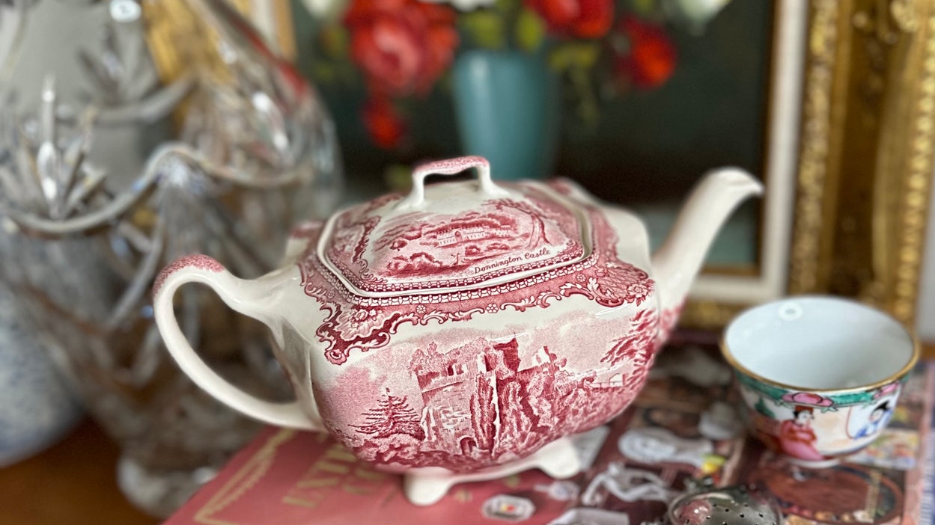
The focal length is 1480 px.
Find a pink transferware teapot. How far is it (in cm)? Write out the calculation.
Position in the image: (462, 318)
Opposite edges: (180, 365), (760, 188)
Apparent span = √((760 - 180)² + (365 - 188)²) = 606 px
Physical span ≈ 22.5 cm
Distance from the camera = focal length · physical span / apparent span = 1480 · 22.5 / 606 = 55.0 cm
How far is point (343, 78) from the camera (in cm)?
79.1
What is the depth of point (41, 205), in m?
0.667
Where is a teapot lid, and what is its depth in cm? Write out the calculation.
Position in the image: (456, 235)
Opposite edges: (317, 250), (589, 221)
Apparent span = √((589 - 317)² + (250 - 221)²) = 274 px
Physical span ≈ 10.2 cm
Distance from the camera = focal length · physical span / apparent span = 1480 · 10.2 / 274 = 55.1 cm
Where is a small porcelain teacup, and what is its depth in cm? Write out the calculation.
Position in the image: (818, 374)
Opposite edges: (728, 360), (900, 382)
Apparent span = √((900 - 728)² + (382 - 360)²) = 173 px
Physical span ≈ 7.5 cm
Distance from the camera = focal length · physical span / apparent span = 1480 · 7.5 / 173 = 64.2 cm
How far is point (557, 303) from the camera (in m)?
0.538
